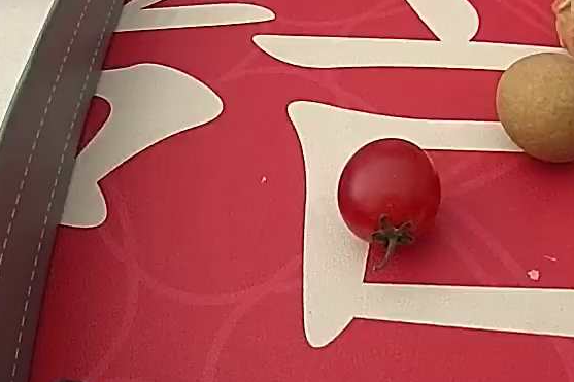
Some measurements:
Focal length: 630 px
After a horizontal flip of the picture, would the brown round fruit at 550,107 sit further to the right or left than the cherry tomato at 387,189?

left

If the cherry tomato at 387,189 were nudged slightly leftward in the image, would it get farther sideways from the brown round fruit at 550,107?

yes

